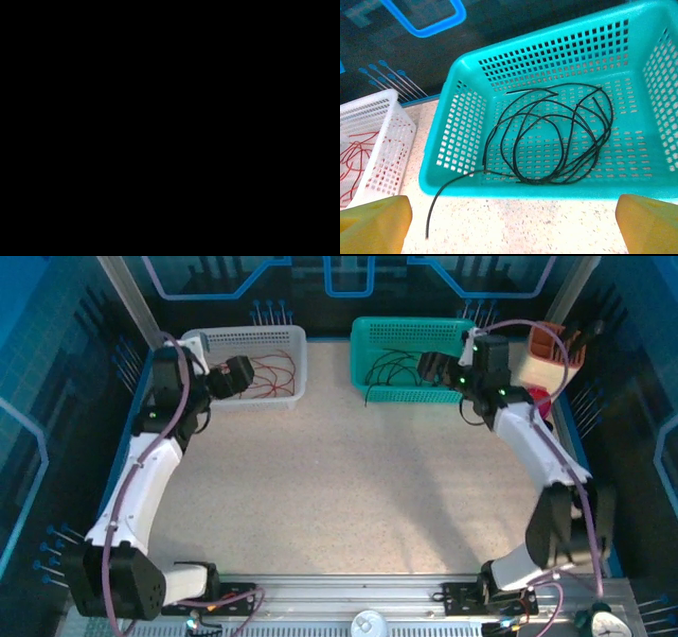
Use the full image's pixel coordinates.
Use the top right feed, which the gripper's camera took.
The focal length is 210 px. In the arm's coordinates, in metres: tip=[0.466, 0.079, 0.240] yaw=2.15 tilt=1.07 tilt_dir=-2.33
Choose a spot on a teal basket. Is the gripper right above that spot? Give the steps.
Teal basket: at (467, 132)
Where the gripper would land: (579, 240)
Gap right in the image ≈ -0.161 m
Gap up in the image ≈ 0.174 m
Image right, in the arm's axes = (cos(yaw), sin(yaw)) = (cos(2.15), sin(2.15)) = (-0.547, 0.837)
Image up, in the arm's axes = (-sin(yaw), cos(yaw)) = (-0.837, -0.547)
Move = gap right × image right + gap up × image up = -0.161 × (-0.547, 0.837) + 0.174 × (-0.837, -0.547) = (-0.058, -0.230) m
Goal = tip + move = (0.466, 0.079) + (-0.058, -0.230) = (0.408, -0.151) m
Length of the move = √((-0.058)² + (-0.230)²) = 0.237 m
Lined up (within 0.02 m)? 0.237 ≥ 0.02, so no
